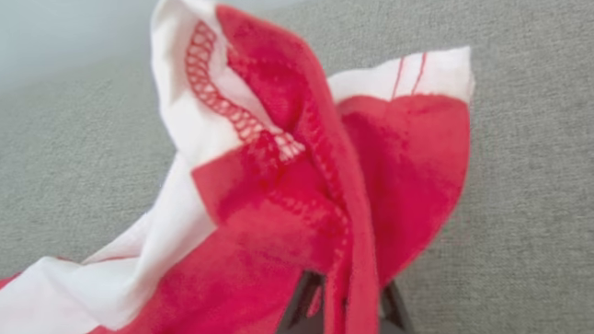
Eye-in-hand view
the point at (477, 259) camera range (millimeters)	165
depth at the point at (495, 255) (millimeters)	162
distance camera to the point at (525, 76) (millimeters)	196
